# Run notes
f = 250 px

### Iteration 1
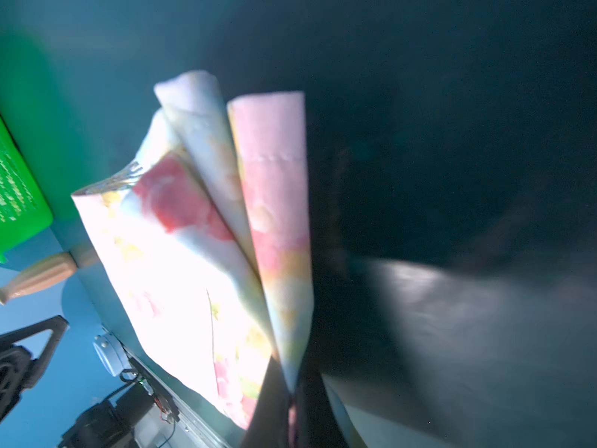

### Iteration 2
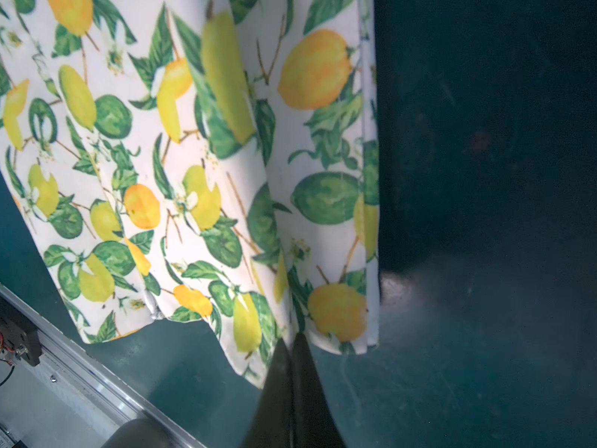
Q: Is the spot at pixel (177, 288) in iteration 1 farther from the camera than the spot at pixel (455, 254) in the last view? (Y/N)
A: Y
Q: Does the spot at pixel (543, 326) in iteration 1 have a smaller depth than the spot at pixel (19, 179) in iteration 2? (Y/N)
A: Y
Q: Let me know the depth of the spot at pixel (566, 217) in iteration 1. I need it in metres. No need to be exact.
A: 0.07
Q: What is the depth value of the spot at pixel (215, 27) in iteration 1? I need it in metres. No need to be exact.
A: 0.10
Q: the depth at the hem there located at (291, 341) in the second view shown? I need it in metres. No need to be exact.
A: 0.09
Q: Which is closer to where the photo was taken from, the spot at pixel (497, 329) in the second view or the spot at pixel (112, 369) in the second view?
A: spot at pixel (497, 329) in the second view
